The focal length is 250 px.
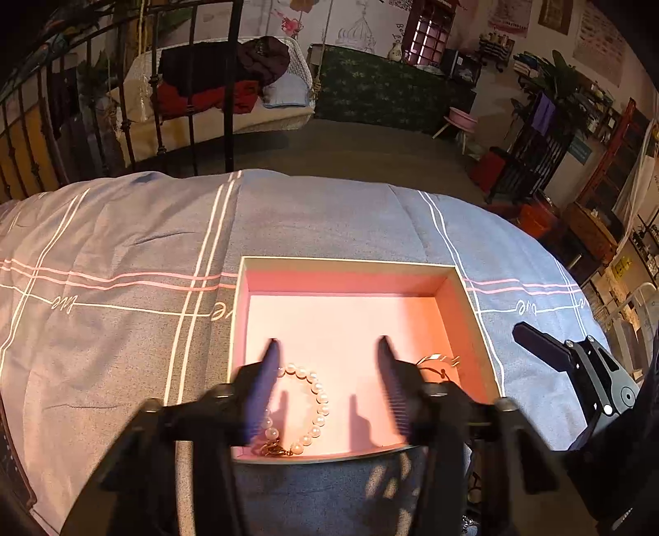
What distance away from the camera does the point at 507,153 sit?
4.841 feet

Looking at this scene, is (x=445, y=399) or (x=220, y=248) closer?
(x=445, y=399)

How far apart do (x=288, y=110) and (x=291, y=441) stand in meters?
1.365

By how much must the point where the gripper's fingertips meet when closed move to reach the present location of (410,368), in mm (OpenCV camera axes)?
(33, 2, -35)

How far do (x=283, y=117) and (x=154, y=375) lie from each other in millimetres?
1307

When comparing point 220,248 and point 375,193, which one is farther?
point 375,193

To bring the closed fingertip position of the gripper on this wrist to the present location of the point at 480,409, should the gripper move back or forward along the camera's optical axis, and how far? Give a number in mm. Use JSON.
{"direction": "back", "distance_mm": 61}

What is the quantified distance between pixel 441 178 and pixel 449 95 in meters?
1.409

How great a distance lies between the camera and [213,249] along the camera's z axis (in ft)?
0.860

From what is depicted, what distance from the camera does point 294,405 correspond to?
176 millimetres

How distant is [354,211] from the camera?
1.092ft

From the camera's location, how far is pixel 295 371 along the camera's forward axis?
190 mm

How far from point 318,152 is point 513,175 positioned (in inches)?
61.64

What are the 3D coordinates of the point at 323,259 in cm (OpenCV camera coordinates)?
(-0.5, -1.5, 20.3)

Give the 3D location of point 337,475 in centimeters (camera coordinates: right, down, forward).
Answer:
(0.6, 14.4, 14.4)

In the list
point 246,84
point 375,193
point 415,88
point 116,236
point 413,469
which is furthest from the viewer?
point 415,88

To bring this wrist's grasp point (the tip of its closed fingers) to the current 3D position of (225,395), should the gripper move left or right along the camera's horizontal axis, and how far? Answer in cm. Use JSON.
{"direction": "left", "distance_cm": 3.6}

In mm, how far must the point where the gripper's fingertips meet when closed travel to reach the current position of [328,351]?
82

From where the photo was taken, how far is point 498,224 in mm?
395

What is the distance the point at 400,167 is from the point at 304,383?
5.720 feet

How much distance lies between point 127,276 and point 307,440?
0.251 meters

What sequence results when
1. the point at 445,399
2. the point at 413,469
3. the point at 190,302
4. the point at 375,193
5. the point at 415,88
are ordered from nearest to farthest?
1. the point at 445,399
2. the point at 413,469
3. the point at 190,302
4. the point at 375,193
5. the point at 415,88

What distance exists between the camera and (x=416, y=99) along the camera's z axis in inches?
79.09

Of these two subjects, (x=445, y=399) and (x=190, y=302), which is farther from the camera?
(x=190, y=302)

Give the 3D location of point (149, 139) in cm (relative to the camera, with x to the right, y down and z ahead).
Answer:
(-86.2, -66.2, 84.9)

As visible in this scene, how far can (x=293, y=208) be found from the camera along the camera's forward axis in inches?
12.46

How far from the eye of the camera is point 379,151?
5.677ft
